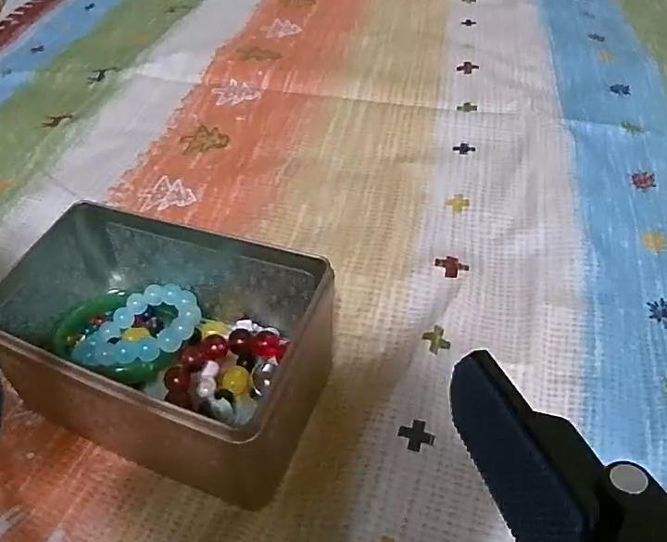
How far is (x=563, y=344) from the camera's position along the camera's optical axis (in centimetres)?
28.5

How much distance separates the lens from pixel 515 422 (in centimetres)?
9.5

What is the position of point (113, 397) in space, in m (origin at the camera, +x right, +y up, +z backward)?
(-0.080, -0.049, -0.198)

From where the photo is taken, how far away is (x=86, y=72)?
0.494 metres

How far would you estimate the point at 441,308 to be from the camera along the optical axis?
1.000 ft

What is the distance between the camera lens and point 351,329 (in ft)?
0.981

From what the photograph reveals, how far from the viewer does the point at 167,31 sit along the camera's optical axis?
54.6cm

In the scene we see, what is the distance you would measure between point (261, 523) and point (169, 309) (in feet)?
0.411

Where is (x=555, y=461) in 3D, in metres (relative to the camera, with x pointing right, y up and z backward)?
(0.036, -0.031, -0.083)

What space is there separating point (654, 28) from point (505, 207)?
0.401 m

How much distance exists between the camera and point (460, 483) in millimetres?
234

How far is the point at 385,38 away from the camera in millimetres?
522

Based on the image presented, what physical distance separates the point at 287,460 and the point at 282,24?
1.497ft

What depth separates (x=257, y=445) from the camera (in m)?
0.195

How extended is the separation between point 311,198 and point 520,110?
19.5 cm

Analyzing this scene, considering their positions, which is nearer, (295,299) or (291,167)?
(295,299)

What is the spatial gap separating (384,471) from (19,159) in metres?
0.363

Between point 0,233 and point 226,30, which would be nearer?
point 0,233

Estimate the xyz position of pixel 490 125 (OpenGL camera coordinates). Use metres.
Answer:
(0.124, 0.108, -0.419)

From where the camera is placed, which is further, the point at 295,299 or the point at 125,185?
the point at 125,185

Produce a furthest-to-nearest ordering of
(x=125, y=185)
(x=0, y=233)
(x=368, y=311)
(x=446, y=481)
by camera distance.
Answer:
(x=125, y=185) > (x=0, y=233) > (x=368, y=311) > (x=446, y=481)

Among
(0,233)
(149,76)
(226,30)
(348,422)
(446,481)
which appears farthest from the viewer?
(226,30)

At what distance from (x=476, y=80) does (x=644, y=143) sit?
15.6 cm
